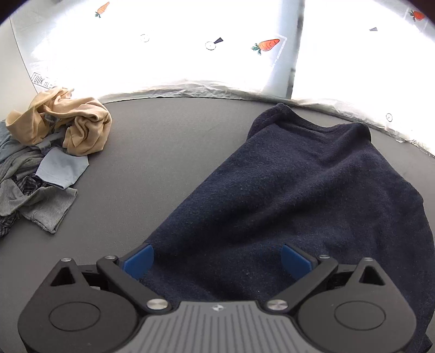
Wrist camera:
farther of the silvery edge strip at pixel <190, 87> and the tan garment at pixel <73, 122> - the silvery edge strip
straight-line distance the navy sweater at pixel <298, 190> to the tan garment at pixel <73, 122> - 46.4 centimetres
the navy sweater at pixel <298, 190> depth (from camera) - 27.4 centimetres
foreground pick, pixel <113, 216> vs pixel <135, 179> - pixel <113, 216>
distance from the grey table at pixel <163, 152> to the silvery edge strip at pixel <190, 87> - 28.1 centimetres
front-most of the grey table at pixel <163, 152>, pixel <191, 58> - the grey table at pixel <163, 152>
